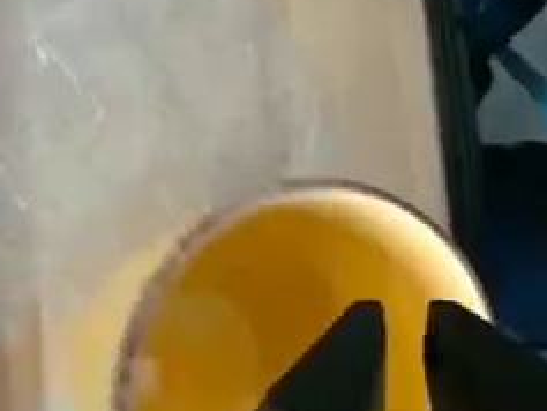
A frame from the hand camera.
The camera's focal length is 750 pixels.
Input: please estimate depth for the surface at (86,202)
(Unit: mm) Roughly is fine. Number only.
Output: 238
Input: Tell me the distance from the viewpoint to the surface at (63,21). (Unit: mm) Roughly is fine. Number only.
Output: 243
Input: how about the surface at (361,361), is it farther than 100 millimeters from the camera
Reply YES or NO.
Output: NO
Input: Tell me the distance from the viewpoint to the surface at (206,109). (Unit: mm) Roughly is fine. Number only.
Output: 260
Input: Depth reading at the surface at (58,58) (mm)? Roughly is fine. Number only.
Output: 241
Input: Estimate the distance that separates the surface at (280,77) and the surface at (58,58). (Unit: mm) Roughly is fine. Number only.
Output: 77
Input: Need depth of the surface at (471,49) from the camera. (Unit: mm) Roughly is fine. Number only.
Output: 321
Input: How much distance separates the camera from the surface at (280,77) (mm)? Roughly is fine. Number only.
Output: 274
